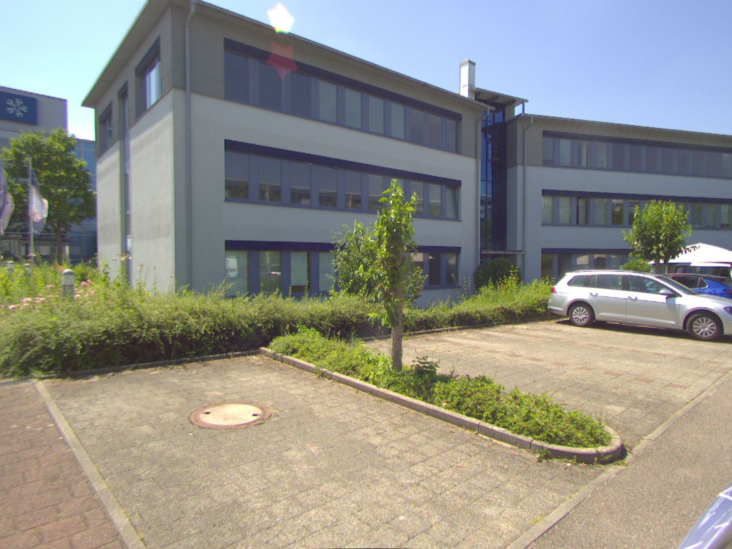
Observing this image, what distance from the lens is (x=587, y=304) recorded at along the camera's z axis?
38.6 feet

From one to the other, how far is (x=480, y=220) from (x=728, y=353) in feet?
51.8

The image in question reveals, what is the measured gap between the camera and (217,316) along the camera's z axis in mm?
7019

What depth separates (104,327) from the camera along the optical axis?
19.1 feet

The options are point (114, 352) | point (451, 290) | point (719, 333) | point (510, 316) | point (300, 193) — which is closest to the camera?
point (114, 352)

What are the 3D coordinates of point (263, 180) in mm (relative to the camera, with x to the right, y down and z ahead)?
(-3617, -3188, 16091)

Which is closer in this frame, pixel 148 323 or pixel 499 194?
pixel 148 323

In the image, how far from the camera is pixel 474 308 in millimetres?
11077

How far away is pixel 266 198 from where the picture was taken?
638 inches

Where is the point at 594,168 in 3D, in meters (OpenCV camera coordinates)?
(13.25, -5.89, 26.10)

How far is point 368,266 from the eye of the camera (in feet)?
18.3

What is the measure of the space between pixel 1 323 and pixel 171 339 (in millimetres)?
2203

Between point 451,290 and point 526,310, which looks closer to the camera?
point 526,310

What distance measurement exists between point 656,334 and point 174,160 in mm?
13852

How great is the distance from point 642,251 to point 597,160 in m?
15.2

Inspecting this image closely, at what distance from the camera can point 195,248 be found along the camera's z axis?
47.2 ft

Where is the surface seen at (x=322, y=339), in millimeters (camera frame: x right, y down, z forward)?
(-729, 1059, 7715)

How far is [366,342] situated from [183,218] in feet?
28.4

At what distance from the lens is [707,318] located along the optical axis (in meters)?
9.94

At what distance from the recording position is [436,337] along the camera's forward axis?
916 centimetres

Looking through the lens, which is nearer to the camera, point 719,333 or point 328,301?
point 328,301

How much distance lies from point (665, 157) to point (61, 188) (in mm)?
42107

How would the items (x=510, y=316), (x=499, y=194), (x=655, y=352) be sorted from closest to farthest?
1. (x=655, y=352)
2. (x=510, y=316)
3. (x=499, y=194)
